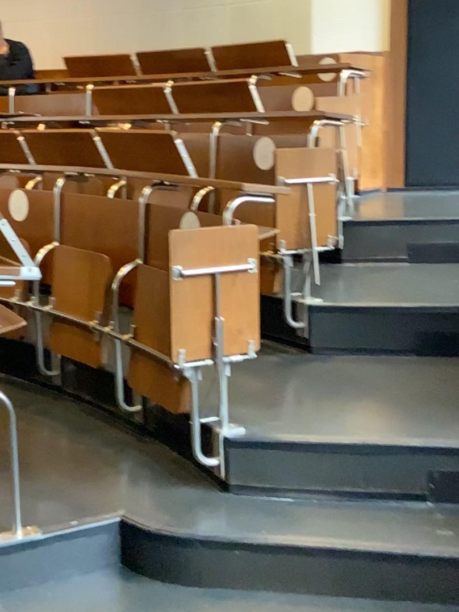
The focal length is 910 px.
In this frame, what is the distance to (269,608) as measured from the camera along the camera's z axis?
97.7 inches

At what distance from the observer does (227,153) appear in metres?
3.76

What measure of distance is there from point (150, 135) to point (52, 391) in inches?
46.5

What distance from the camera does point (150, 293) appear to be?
341 cm

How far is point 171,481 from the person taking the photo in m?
3.00

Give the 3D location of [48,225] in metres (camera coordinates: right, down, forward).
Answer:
(-0.79, -0.35, 3.92)

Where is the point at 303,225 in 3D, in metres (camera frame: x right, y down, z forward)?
(0.29, -0.31, 3.49)

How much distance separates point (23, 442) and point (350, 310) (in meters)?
1.41

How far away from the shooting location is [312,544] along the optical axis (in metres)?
2.54

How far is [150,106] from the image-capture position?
4801 mm

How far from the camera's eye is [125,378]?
342cm

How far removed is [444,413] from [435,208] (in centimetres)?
213

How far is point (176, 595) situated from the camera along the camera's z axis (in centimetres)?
256

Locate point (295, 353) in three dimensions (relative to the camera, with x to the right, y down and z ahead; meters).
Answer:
(0.27, 0.19, 3.72)

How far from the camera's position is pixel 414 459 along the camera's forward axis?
9.07ft
